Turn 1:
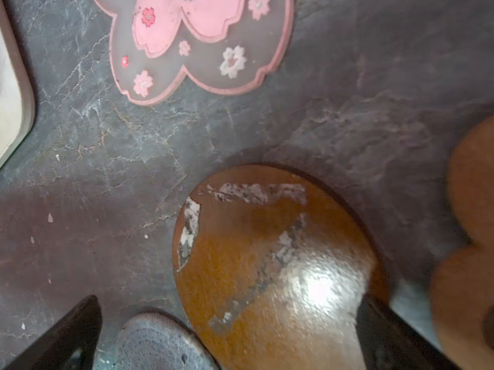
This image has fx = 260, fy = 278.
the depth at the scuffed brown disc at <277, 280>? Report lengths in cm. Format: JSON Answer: {"result_cm": 12.7}
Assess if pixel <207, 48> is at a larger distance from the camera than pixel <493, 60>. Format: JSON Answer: {"result": true}
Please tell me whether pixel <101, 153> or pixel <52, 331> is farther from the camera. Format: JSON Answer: {"result": "pixel <101, 153>"}
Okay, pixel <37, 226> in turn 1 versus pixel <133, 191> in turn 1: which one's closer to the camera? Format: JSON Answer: {"result": "pixel <133, 191> in turn 1"}
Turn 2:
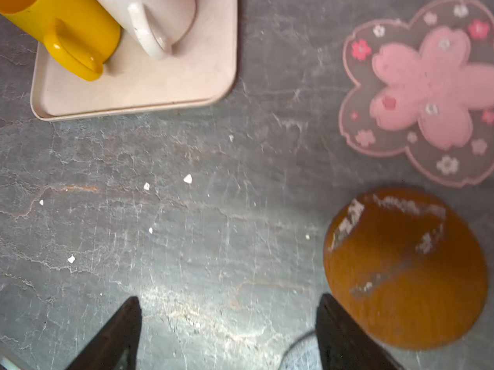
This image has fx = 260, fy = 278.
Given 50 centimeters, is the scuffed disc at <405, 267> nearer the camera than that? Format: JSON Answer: {"result": true}
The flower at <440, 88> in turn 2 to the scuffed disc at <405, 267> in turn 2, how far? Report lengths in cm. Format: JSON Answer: {"result_cm": 14.1}
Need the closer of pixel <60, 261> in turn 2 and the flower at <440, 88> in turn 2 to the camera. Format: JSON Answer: {"result": "flower at <440, 88> in turn 2"}
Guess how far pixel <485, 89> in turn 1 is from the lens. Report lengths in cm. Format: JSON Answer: {"result_cm": 9.3}
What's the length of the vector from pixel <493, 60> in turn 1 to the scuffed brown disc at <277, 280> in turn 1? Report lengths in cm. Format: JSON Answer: {"result_cm": 11.0}
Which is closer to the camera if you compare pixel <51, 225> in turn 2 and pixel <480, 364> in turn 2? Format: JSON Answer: {"result": "pixel <480, 364> in turn 2"}
